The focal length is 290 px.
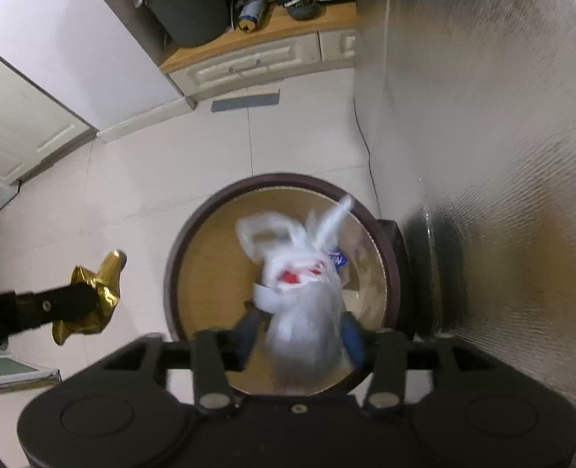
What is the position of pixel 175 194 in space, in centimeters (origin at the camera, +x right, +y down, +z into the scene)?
(-38.0, -13.6, 92.4)

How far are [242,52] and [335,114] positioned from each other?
1.192 ft

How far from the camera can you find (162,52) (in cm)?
75.2

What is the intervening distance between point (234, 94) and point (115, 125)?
1.703 ft

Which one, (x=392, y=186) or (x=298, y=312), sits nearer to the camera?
(x=298, y=312)

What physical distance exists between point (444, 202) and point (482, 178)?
10.7cm

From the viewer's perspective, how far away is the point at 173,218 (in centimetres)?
90.6

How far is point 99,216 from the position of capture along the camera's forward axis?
98.6 cm

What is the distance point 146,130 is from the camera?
3.355ft

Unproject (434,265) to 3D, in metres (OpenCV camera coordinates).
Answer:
(0.215, 0.045, 0.387)

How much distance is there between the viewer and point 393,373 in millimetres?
65

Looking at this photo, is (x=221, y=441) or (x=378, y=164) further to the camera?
(x=378, y=164)

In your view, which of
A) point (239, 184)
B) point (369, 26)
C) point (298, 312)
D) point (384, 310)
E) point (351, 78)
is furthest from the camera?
point (351, 78)

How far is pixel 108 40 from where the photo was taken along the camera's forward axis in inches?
22.95

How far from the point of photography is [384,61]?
438 mm

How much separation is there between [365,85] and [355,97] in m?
0.172

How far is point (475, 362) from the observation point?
2.65 inches

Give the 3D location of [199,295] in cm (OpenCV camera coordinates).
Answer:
(-10.9, 7.5, 33.8)

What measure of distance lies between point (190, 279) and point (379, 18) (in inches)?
20.05

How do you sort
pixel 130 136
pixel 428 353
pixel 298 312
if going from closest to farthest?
pixel 428 353 < pixel 298 312 < pixel 130 136

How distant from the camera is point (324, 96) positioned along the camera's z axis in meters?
0.892

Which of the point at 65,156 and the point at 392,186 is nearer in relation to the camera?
the point at 392,186

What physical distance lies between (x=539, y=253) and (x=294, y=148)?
2.605 feet
